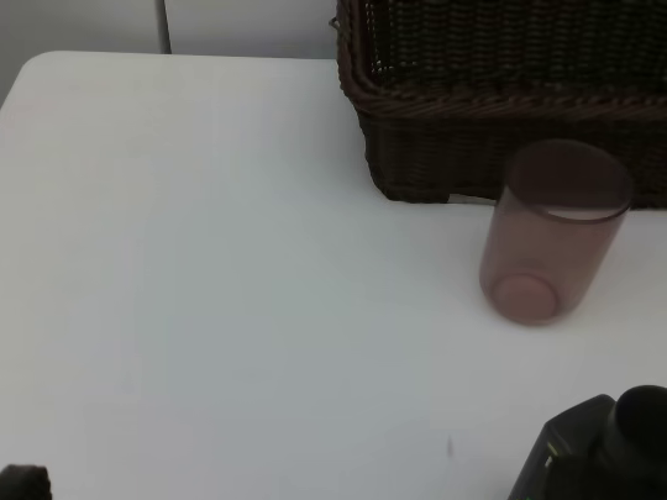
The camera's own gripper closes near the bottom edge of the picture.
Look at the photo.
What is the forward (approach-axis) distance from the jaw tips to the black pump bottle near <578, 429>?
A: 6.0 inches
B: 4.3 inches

A: 6.0 inches

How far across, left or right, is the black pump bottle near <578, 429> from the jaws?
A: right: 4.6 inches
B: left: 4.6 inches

A: right: 4.6 inches

